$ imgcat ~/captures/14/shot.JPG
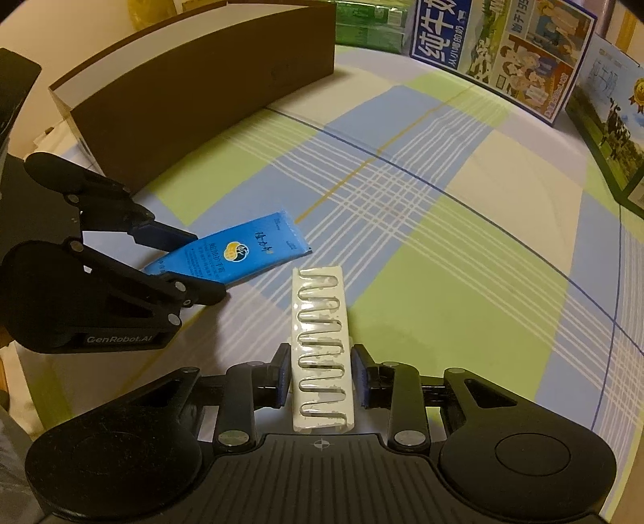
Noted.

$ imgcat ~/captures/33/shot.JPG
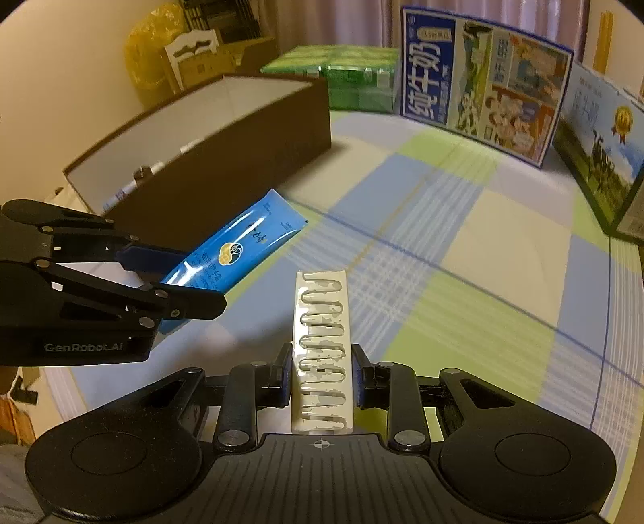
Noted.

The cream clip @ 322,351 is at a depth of twelve centimetres.
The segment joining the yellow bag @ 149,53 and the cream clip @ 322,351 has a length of one hundred sixty-four centimetres.
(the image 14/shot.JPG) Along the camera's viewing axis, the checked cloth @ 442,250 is twenty-two centimetres out.
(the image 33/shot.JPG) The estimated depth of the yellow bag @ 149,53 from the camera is ninety-seven centimetres.
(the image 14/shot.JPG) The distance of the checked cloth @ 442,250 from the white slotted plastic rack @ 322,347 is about fourteen centimetres.
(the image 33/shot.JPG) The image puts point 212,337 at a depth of twenty-six centimetres.
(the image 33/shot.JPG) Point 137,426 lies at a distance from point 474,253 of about thirty-three centimetres.
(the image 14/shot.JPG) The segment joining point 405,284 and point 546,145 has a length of thirty-three centimetres.
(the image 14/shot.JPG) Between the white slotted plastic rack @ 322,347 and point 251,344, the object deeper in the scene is point 251,344.
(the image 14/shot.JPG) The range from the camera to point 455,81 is thirty-eight centimetres.
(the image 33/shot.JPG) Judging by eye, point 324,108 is thirty-eight centimetres from the camera.
